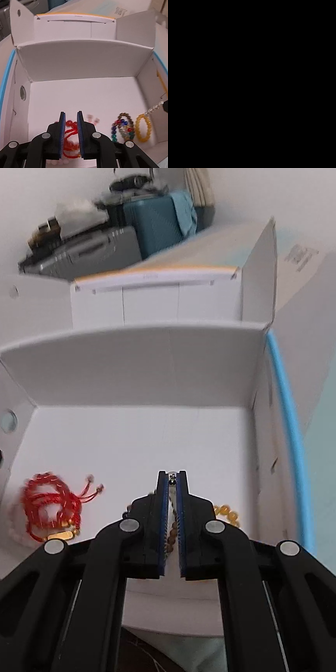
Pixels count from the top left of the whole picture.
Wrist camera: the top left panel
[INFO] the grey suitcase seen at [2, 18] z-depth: 421 millimeters
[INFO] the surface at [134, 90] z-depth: 298 millimeters
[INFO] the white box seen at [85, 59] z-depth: 239 millimeters
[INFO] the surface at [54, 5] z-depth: 749 millimeters
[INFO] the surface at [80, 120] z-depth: 99 millimeters
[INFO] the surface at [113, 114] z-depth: 246 millimeters
